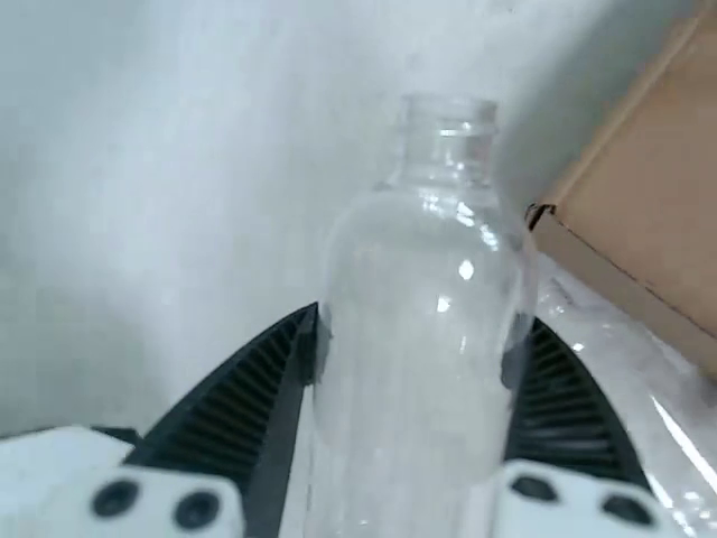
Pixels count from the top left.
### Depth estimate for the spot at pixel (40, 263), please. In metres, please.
~0.255 metres.

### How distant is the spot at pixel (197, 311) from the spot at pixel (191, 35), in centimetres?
~14.5 centimetres.

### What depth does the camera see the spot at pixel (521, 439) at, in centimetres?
~8.9 centimetres.

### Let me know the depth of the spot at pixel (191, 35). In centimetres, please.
~26.4 centimetres.

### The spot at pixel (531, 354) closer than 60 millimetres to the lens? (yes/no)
No.

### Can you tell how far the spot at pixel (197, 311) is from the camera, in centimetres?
~23.5 centimetres.

